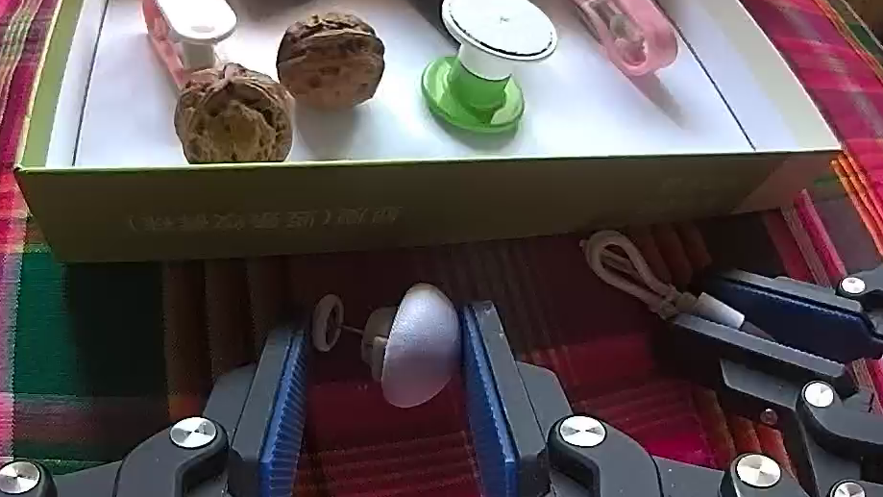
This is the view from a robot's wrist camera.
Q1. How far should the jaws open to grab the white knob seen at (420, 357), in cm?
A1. 2.0 centimetres

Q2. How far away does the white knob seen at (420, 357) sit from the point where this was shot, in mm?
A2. 109 millimetres

